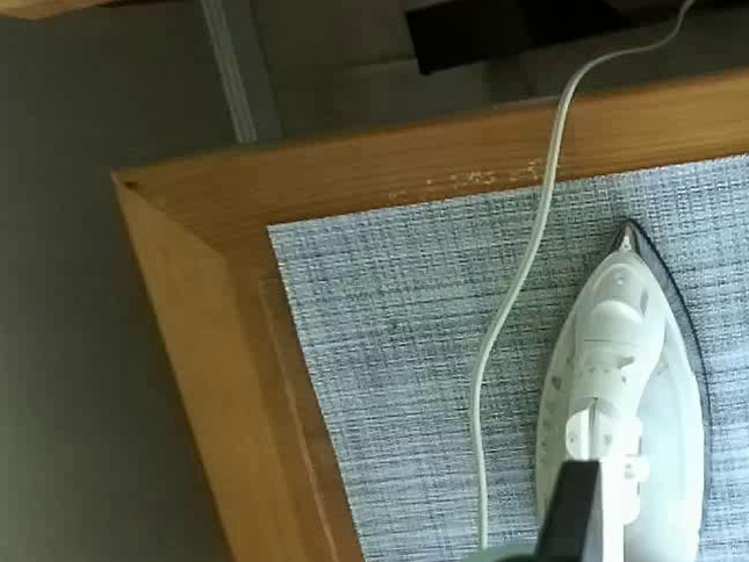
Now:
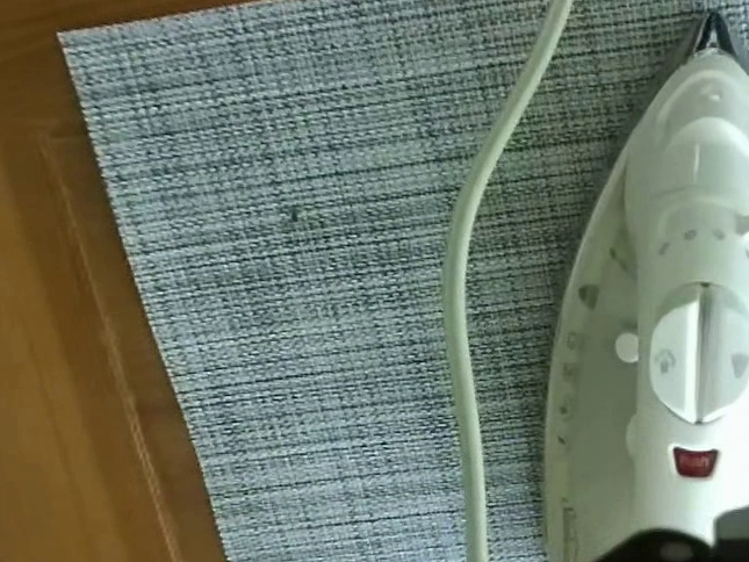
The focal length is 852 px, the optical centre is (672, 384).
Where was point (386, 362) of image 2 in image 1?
[446, 409]
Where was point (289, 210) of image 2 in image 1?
[392, 322]
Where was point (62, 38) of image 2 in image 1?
[269, 228]
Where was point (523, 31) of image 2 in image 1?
[524, 226]
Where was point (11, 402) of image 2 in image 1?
[232, 427]
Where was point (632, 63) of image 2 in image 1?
[586, 244]
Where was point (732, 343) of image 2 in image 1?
[603, 430]
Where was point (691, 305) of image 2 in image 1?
[585, 410]
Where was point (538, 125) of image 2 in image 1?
[535, 277]
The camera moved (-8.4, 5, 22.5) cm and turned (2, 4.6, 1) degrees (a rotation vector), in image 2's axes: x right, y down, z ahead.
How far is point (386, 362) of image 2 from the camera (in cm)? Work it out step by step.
Match in image 1: (446, 409)
Lens distortion: small
With the camera's turn undone = (446, 409) rotated by (-2, -4.6, -1) degrees = (371, 444)
Disparity in y = 444 − 362 = 82 px
Pixels from centre = 444 − 384 = 60 px
Depth = (focal length × move down − pixels from centre × move ahead) ÷ disparity = (852 × 5 − 60 × 22.5) ÷ 82 = (4260 − 1350) ÷ 82 = 2910 ÷ 82 = 35.5 cm
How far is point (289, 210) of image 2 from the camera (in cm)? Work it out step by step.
Match in image 1: (392, 322)
Lens distortion: small
With the camera's turn undone = (392, 322) rotated by (-2, -4.6, -1) degrees = (314, 356)
Disparity in y = 356 − 210 = 146 px
Pixels from centre = 356 − 384 = -28 px
Depth = (focal length × move down − pixels from centre × move ahead) ÷ disparity = (852 × 5 − (-28) × 22.5) ÷ 146 = (4260 − (-630)) ÷ 146 = 4890 ÷ 146 = 33.5 cm
